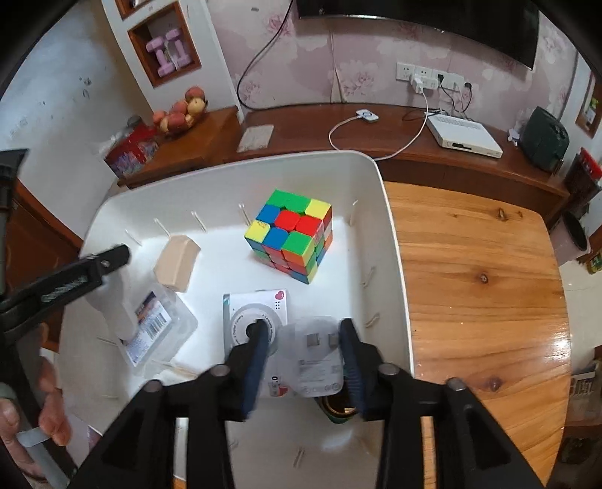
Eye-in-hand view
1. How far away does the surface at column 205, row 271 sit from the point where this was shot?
23.8 cm
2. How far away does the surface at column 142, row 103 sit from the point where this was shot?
138.2 cm
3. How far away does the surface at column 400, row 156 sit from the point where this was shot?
70.6 cm
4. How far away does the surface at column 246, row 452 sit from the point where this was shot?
13.9 cm
